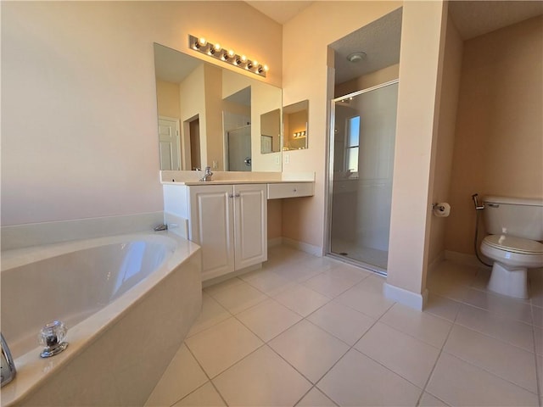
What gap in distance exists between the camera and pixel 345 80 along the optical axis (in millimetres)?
3045

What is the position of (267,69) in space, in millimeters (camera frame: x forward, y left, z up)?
(2484, 43, 1514)

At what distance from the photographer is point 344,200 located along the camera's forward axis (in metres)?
2.52

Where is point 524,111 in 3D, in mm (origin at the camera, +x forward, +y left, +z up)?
(1830, -2100, 763)

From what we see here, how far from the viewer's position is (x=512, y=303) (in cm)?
153

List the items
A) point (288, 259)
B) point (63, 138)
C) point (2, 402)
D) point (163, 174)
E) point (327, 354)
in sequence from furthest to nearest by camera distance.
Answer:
point (288, 259), point (163, 174), point (63, 138), point (327, 354), point (2, 402)

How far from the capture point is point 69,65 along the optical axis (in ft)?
4.67

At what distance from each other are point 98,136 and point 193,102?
31.8 inches

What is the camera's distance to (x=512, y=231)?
1799 mm

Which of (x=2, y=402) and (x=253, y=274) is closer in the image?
(x=2, y=402)

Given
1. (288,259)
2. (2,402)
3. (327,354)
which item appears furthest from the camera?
(288,259)

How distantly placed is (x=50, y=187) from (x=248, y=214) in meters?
1.33

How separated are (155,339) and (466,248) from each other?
273 cm

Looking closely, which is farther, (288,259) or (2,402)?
(288,259)

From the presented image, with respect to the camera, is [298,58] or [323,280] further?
[298,58]

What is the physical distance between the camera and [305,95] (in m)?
2.41

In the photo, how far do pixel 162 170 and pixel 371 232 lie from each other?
7.45ft

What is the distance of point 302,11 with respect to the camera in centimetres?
234

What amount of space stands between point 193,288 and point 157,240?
476mm

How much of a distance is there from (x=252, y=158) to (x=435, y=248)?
206cm

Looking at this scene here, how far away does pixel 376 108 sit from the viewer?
7.48ft

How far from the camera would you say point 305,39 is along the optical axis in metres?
2.36

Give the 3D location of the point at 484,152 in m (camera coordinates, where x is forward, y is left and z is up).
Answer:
(2.04, -1.97, 0.47)
